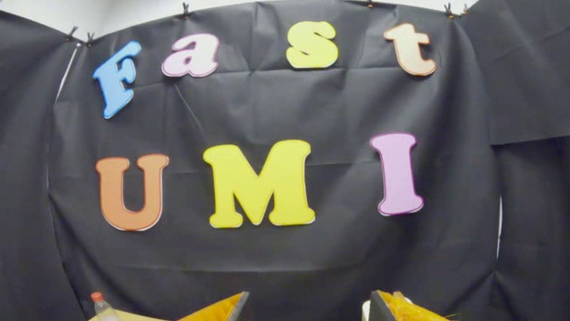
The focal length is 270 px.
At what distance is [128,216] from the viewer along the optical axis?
0.83 m

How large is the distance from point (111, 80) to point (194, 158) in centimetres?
62.7

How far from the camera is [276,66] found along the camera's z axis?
914 millimetres

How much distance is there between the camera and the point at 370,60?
0.90m

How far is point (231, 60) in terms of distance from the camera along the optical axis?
3.045 feet

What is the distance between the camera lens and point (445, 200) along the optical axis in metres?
0.80

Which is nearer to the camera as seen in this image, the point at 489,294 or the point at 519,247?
the point at 519,247

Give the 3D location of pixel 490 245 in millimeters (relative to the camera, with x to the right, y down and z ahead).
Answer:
(747, 346, 715)

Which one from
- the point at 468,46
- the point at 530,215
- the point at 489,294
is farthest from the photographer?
the point at 468,46

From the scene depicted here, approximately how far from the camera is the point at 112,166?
873mm

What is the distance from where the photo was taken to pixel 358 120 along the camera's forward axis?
0.87 meters

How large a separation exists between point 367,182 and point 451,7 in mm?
1078

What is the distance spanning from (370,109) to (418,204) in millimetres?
407

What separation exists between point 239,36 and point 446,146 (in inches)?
36.11

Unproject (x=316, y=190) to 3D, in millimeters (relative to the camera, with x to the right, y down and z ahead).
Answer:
(99, 108, 838)

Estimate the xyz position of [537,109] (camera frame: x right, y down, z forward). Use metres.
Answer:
(0.780, -0.216, 0.540)

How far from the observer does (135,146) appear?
2.908 feet

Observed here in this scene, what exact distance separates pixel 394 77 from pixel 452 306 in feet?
3.35

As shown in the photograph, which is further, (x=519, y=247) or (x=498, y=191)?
(x=498, y=191)

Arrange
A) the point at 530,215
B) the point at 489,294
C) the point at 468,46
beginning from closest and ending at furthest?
1. the point at 530,215
2. the point at 489,294
3. the point at 468,46

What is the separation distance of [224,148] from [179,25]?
71.2 centimetres

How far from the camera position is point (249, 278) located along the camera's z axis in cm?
78.0

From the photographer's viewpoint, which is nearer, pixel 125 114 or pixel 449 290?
pixel 449 290
